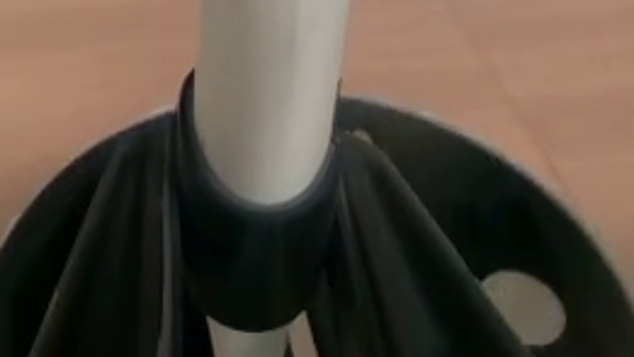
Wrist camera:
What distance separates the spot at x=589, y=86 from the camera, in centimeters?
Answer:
Somewhere near 56.3 cm.
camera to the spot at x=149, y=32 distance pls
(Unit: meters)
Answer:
The spot at x=149, y=32 sits about 0.533 m away.
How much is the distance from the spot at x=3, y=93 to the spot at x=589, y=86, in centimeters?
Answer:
My estimate is 38.9 cm.
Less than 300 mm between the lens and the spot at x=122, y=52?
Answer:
no
